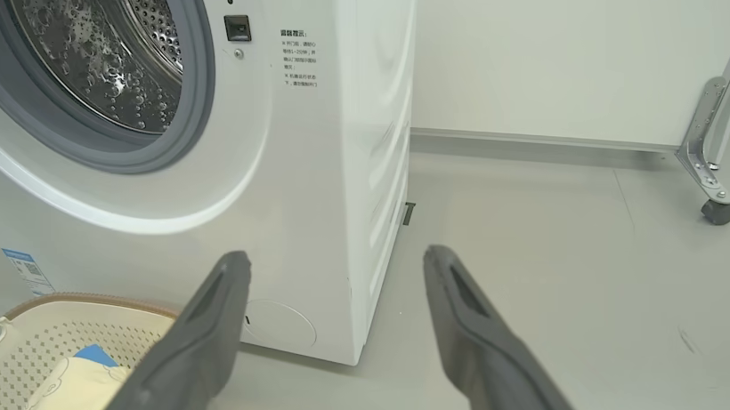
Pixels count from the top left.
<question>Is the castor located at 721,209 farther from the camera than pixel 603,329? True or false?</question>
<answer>true</answer>
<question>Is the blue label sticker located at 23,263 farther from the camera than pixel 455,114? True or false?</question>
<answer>false</answer>
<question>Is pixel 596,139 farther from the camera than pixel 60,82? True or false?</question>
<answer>true</answer>
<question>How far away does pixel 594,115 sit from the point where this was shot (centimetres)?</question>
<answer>96.6 centimeters</answer>
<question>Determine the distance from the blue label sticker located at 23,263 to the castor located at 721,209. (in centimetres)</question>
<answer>122.0 centimeters</answer>
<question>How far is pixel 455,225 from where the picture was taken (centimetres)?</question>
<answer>88.9 centimeters</answer>
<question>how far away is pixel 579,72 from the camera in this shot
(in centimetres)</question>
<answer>91.9 centimeters</answer>
